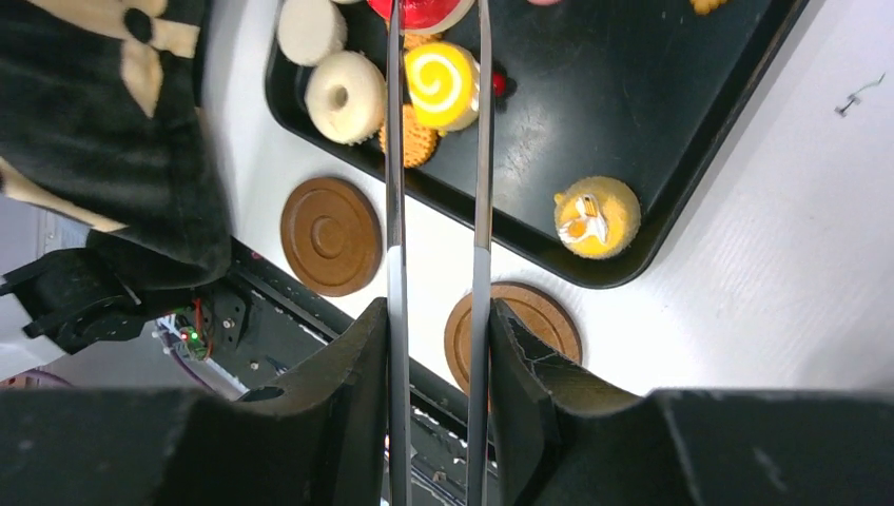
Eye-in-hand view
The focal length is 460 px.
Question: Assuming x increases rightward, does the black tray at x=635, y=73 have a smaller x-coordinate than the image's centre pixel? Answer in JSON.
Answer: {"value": "no"}

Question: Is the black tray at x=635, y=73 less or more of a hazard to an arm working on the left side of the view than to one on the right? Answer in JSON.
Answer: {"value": "less"}

